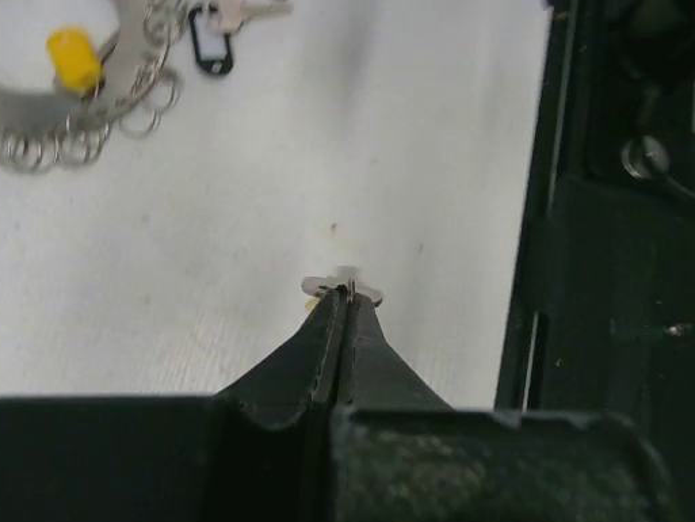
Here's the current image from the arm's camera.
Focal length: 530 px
**Question:** which of the spot at (514, 71) and the spot at (252, 400) does the camera see from farther away
Answer in JSON.
**Answer:** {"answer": "spot at (514, 71)"}

**Question:** From the viewpoint of this shot, is the spot at (352, 343) under 0.2 metres away? Answer in JSON.
**Answer:** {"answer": true}

**Question:** Camera distance of the spot at (453, 149)? I need it in meters. Answer in JSON.
**Answer:** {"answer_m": 0.317}

**Question:** How far does the camera sit from the spot at (491, 21)? I need it in meters. Answer in JSON.
**Answer:** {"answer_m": 0.339}

**Question:** What's the range from the camera to the spot at (377, 307)? I need it in meters. Answer in JSON.
**Answer:** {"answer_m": 0.293}

**Question:** I want to know how far the spot at (298, 248) is from the camera. I need it in meters. Answer in JSON.
**Answer:** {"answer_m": 0.295}

